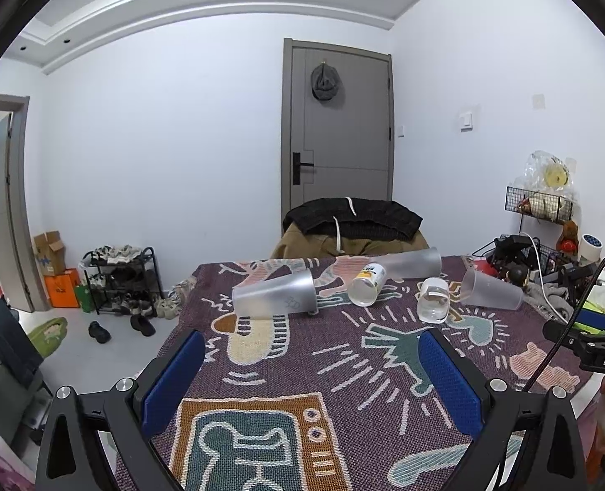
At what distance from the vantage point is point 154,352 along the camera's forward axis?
1305mm

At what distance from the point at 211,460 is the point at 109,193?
2.08 m

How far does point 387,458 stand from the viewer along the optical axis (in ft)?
0.60

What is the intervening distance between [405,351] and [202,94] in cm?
191.7

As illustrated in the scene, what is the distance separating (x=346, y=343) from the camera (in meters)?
0.39

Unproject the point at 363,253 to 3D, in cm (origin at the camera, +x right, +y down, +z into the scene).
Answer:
(21.7, 2.7, 88.9)

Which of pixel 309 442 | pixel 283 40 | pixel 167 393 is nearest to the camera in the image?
pixel 167 393

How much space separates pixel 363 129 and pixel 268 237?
1.09 m

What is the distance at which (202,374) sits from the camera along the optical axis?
30.5cm

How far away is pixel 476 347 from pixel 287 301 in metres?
0.35

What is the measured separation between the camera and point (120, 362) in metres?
1.16

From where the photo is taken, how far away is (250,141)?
1.67m

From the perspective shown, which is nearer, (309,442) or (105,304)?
(309,442)

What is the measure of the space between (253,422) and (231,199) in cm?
167.7

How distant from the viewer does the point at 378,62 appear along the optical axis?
1.61m

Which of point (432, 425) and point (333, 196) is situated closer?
point (432, 425)

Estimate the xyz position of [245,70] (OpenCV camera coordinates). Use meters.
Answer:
(-0.423, -1.273, 1.505)

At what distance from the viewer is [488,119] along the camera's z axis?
87.2 centimetres

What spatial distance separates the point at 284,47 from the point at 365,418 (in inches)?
82.65

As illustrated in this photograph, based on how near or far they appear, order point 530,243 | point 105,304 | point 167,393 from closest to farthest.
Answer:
1. point 167,393
2. point 530,243
3. point 105,304

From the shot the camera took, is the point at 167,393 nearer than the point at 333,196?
Yes

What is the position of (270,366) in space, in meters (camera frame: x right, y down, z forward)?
(-0.046, 0.173, 0.335)

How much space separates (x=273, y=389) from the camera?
0.29m
